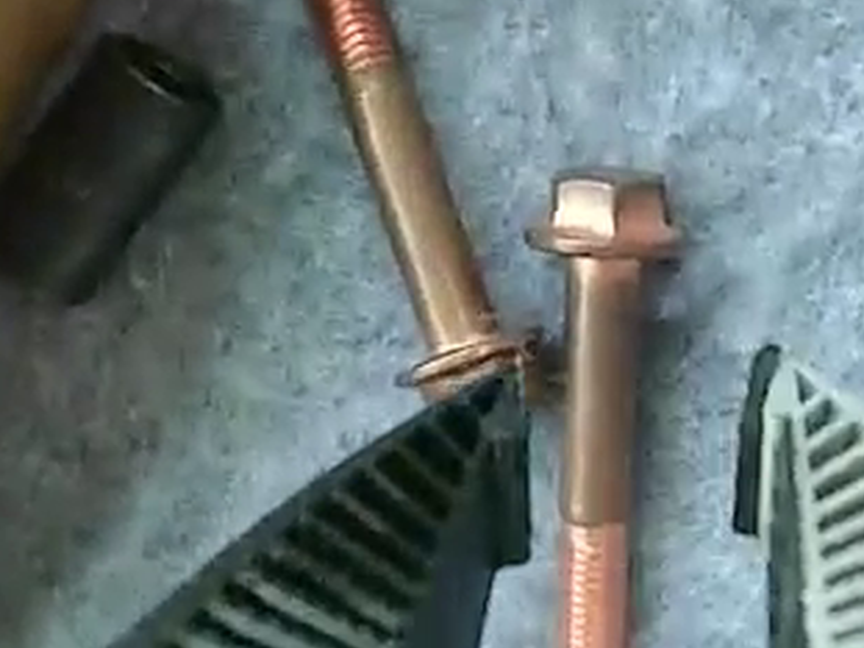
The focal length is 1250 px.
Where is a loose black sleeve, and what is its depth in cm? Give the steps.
Pixel: (95, 165)
Edges: (11, 282), (175, 57)
Span in the image = sqrt((175 - 11)^2 + (282 - 57)^2) = 278 px
Real span: about 3.6 cm
Depth = focal length * real span / span in the image = 1250 * 3.6 / 278 = 16.2 cm
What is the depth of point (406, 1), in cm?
16.2
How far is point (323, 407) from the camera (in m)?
0.168
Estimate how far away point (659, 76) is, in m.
0.160
